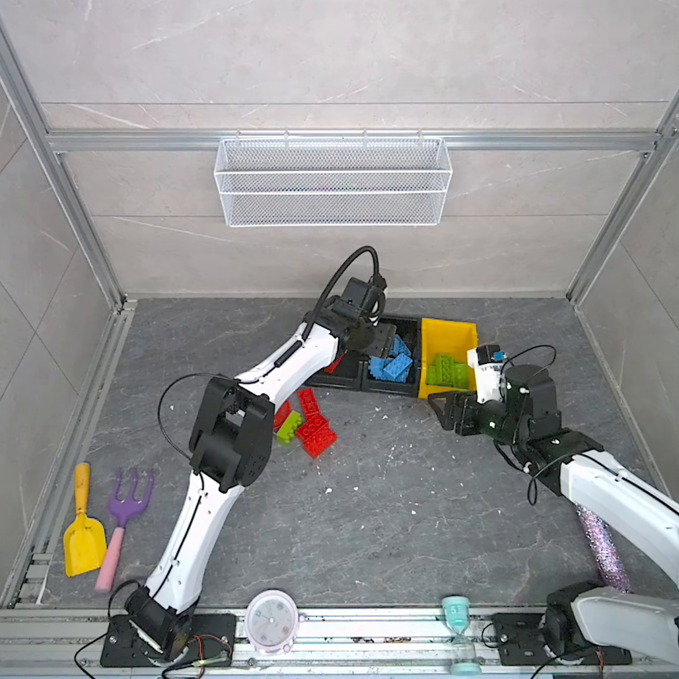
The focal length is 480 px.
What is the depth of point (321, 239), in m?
1.129
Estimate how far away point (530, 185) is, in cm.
103.4
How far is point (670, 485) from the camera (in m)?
0.963
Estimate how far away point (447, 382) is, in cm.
102.7
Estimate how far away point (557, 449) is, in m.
0.623
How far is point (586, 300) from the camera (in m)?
1.254
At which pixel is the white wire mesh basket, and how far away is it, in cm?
(254, 179), 91.9 cm
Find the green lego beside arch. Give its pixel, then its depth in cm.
(292, 423), 97.1 cm
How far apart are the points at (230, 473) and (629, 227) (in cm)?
101.8
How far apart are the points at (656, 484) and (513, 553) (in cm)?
37.2
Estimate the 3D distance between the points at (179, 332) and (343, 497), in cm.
55.7
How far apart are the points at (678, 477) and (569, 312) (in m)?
0.445
